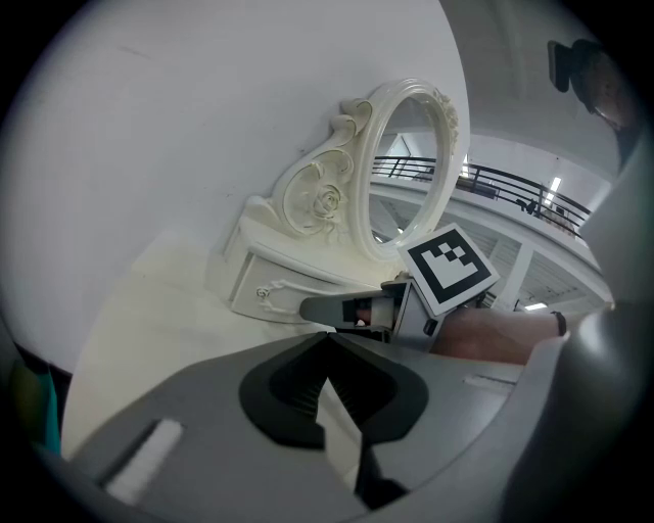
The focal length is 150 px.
Let me know the depth of point x=435, y=315. Measure in cm. About 8.6 cm
Is point x=243, y=161 more than 53 cm from where the picture was taken? Return a boolean. False
Compute the depth of point x=461, y=331 in camera coordinates. Measure in cm. About 8.1 cm
How far away does point x=394, y=355 sit from the point where this was shot in cm? About 7.0 cm
